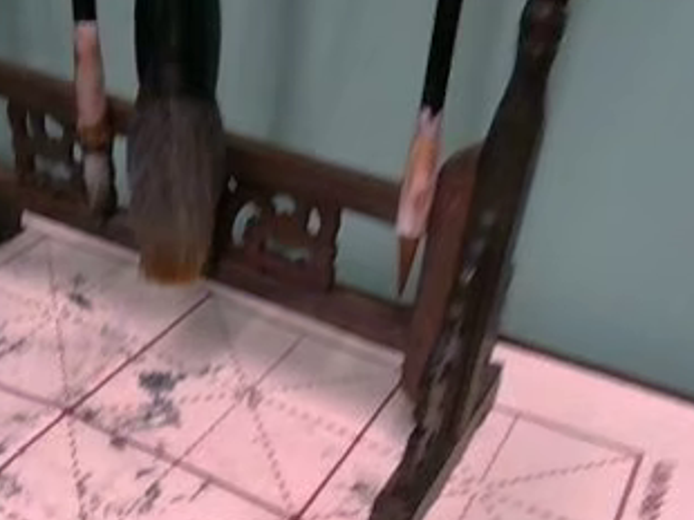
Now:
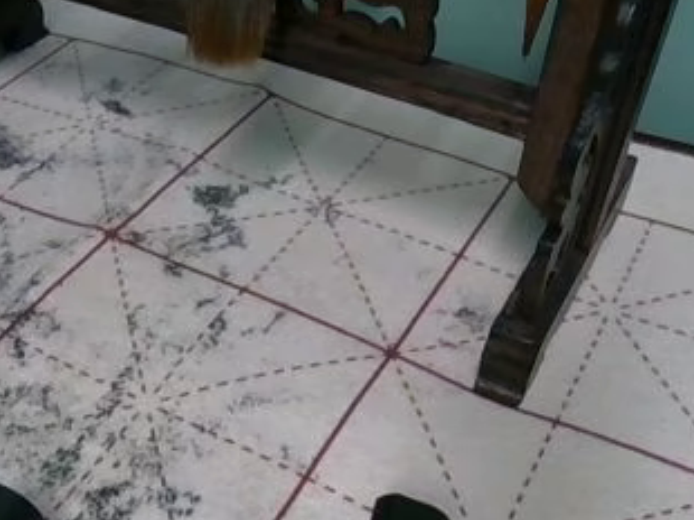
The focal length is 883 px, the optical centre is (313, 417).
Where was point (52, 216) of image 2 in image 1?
[18, 392]
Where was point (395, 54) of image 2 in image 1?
[304, 283]
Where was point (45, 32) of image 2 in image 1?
[22, 230]
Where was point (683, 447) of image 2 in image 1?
out of view
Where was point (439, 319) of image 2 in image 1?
[338, 492]
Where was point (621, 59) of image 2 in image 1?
[464, 307]
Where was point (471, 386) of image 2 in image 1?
out of view
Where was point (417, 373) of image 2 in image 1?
out of view
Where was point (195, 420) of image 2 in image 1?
out of view
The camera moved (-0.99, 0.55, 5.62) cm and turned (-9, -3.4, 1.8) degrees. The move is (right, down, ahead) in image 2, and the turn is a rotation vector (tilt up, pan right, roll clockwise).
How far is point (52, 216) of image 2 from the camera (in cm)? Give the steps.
Match in image 1: (18, 392)
Lens distortion: small
Corrected for the turn = (18, 392) rotated by (9, 3.4, -1.8) degrees = (68, 262)
Disparity in y = 262 - 216 = 46 px
Pixels from centre = 262 - 417 = -155 px
Depth = (focal length * move down - pixels from centre * move ahead) / disparity = (883 * 0.55 - (-155) * 5.62) / 46 = (485.65 - (-871.1)) / 46 = 1356.75 / 46 = 29.5 cm
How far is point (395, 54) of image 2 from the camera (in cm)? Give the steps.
Match in image 1: (304, 283)
Lens distortion: small
Corrected for the turn = (304, 283) rotated by (9, 3.4, -1.8) degrees = (351, 136)
Disparity in y = 136 - 54 = 82 px
Pixels from centre = 136 - 417 = -281 px
Depth = (focal length * move down - pixels from centre * move ahead) / disparity = (883 * 0.55 - (-281) * 5.62) / 82 = (485.65 - (-1579.22)) / 82 = 2064.87 / 82 = 25.2 cm
